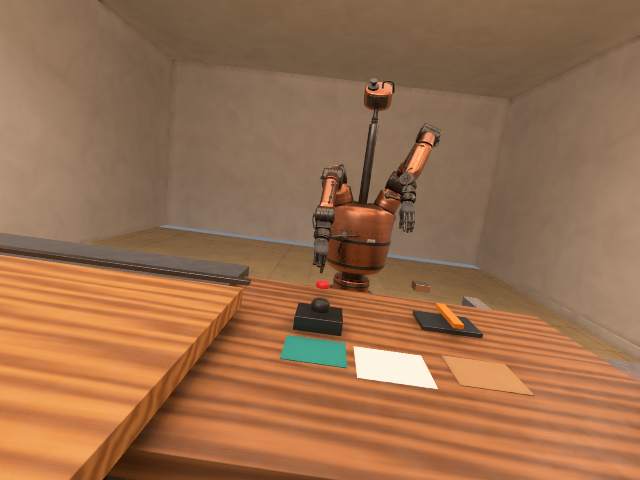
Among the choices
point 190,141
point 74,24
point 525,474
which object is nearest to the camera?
point 525,474

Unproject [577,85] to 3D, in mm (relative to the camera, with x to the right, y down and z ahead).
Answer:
(3421, -2053, 4117)

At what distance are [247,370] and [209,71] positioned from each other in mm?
6616

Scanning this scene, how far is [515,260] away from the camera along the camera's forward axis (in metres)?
4.961

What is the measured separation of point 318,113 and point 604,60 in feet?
13.485

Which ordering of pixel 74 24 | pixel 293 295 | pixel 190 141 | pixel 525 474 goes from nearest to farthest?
pixel 525 474, pixel 293 295, pixel 74 24, pixel 190 141

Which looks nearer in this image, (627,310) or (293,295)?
(293,295)

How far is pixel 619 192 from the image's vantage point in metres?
3.310

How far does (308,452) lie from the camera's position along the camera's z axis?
45.5 centimetres

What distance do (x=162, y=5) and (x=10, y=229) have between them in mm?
3229

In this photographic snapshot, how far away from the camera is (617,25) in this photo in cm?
320.6

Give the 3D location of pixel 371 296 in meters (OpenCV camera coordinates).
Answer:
(0.194, 0.213, 1.167)

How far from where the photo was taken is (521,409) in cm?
61.6

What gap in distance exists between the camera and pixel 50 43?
3485 mm

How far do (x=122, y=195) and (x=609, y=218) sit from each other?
6.573m

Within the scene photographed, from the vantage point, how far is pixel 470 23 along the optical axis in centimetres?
350.0

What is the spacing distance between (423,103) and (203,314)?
6231mm

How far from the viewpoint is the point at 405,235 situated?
626.0cm

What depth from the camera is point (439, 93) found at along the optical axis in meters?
5.784

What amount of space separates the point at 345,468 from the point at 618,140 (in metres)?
4.616

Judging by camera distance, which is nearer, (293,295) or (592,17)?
(293,295)

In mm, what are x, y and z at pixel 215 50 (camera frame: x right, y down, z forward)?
(-1757, -3186, 5211)

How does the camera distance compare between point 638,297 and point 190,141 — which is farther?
point 190,141
